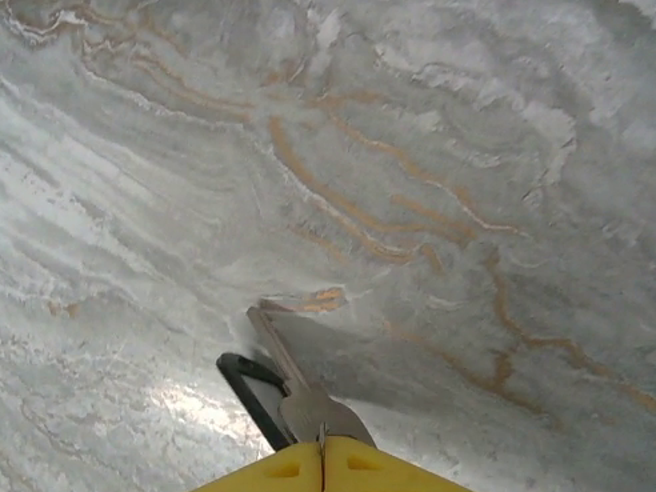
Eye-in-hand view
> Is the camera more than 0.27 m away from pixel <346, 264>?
no
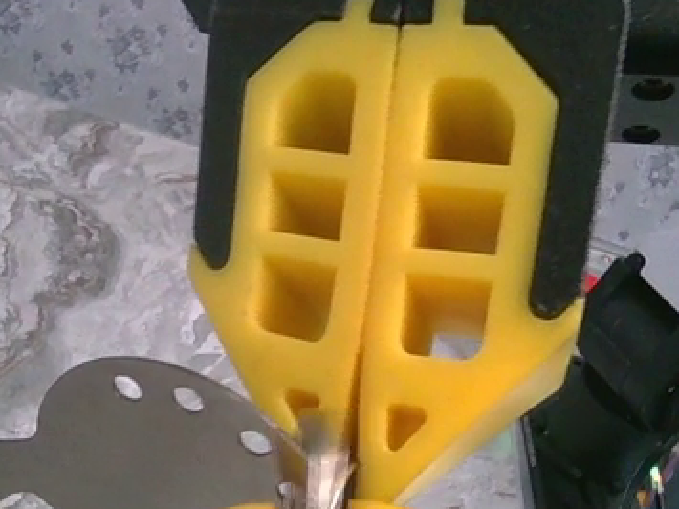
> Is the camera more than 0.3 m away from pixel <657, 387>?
yes
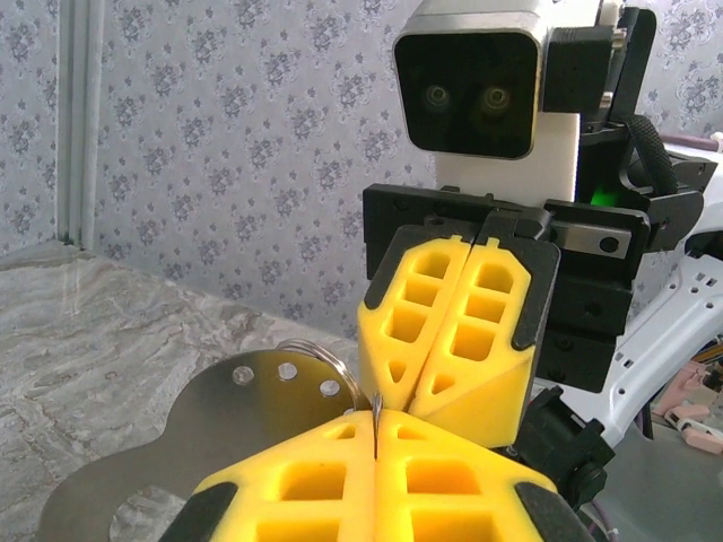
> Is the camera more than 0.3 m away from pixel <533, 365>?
no
